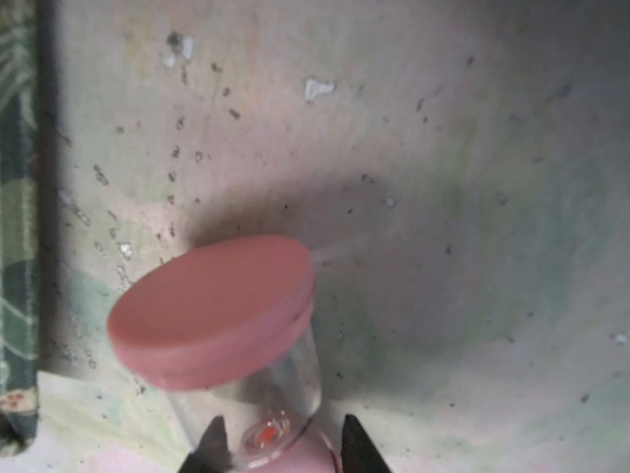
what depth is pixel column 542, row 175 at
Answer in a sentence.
In camera coordinates, pixel column 542, row 175 has a depth of 0.082 meters.

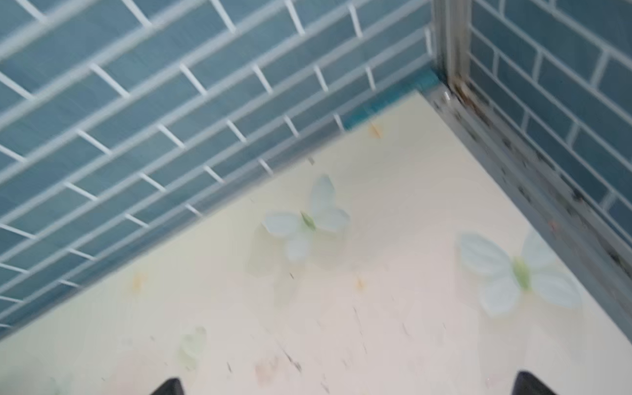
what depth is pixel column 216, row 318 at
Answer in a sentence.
In camera coordinates, pixel column 216, row 318 has a depth of 0.401 meters.

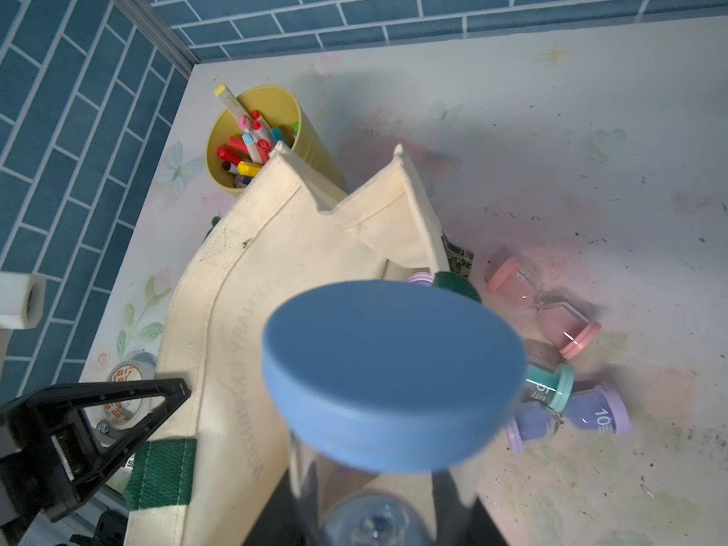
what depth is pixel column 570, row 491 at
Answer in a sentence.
In camera coordinates, pixel column 570, row 491 has a depth of 0.305 meters.

